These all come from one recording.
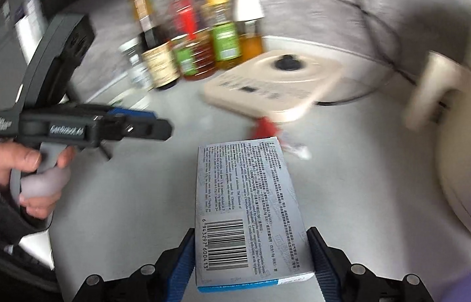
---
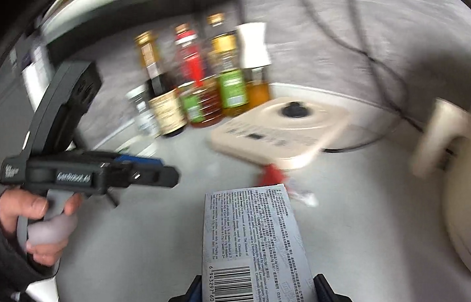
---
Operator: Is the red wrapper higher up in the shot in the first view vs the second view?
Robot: yes
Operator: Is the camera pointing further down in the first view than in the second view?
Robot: yes
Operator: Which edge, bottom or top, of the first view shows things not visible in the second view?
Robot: bottom
